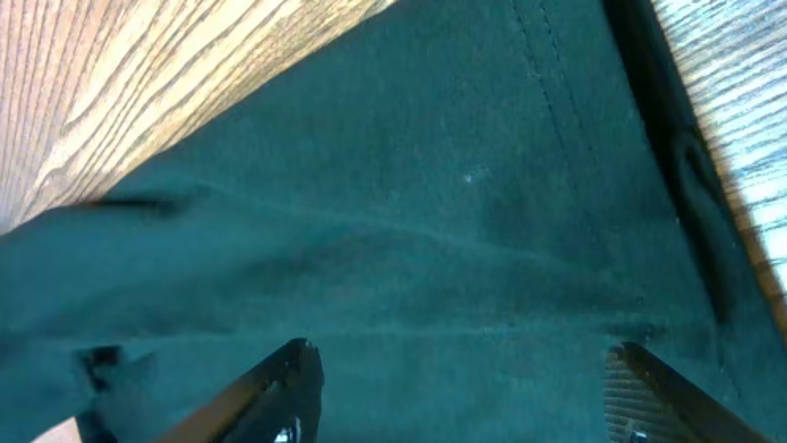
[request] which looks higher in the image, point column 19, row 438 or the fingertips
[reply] In the image, the fingertips appear higher than point column 19, row 438.
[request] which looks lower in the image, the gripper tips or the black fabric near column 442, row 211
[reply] The gripper tips are lower in the image.
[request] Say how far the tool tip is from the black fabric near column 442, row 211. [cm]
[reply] 7.5 cm in a straight line.
